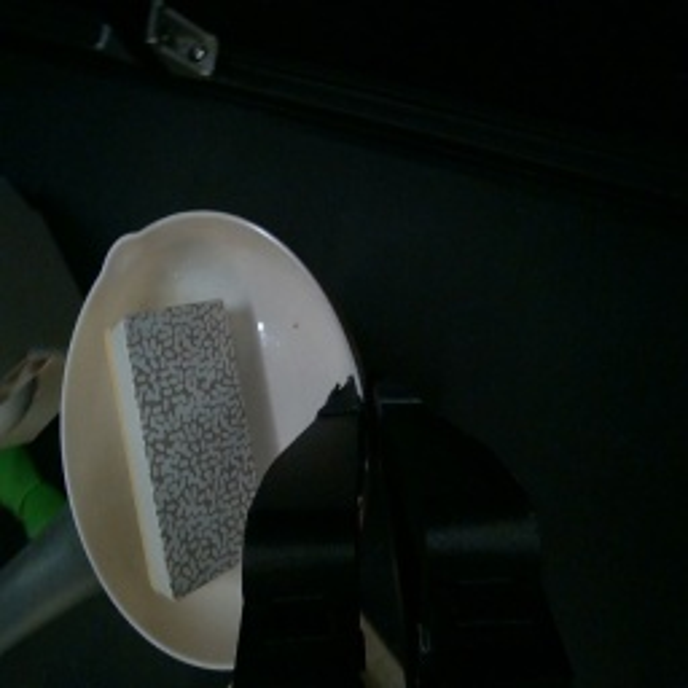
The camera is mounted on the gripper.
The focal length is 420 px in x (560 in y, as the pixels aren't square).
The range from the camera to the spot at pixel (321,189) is 10 inches.
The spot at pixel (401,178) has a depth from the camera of 10 inches.
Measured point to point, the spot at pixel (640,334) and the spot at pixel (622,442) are 2 inches apart.
